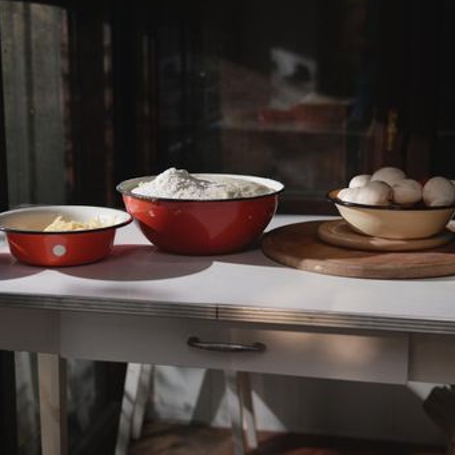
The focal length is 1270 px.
[INFO] the pile of flour @ [198, 187] span: 0.22 m
[INFO] dist the pile of flour @ [198, 187] to the round wooden board @ [363, 262]: 0.29 m
[INFO] estimated depth of the pile of flour @ [198, 187]: 2.02 m
